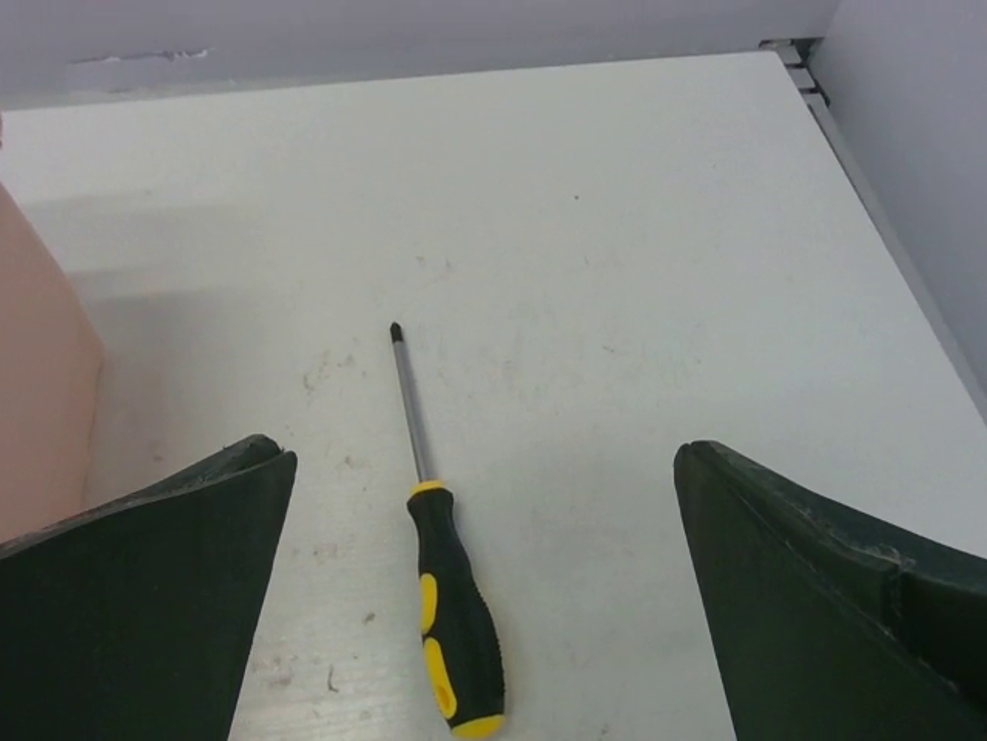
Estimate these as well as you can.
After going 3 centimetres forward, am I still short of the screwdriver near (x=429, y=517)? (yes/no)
Yes.
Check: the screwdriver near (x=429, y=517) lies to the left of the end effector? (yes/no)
Yes.
